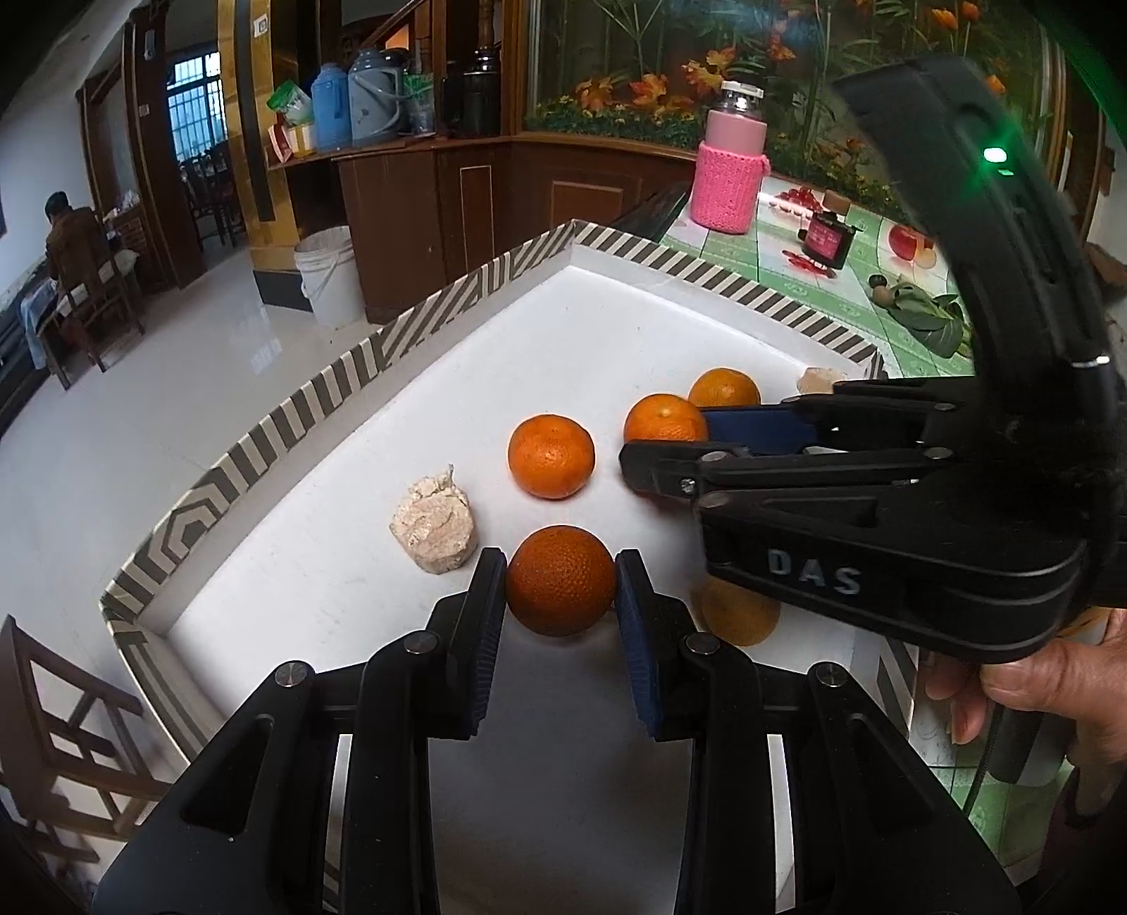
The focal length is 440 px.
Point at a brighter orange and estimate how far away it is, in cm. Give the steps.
Location: (659, 417)
Edges: (627, 418), (703, 416)
Size in the image = √((703 − 627)² + (418 − 416)²) = 76 px
Actual size ≈ 2.9 cm
Depth = focal length × actual size / size in the image = 440 × 2.9 / 76 = 16.8 cm
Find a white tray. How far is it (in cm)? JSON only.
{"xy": [557, 811], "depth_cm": 9.1}
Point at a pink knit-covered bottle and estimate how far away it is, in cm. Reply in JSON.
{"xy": [733, 166], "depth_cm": 36.3}
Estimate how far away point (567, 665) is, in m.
0.12
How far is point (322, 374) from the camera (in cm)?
13.8
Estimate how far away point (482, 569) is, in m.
0.11
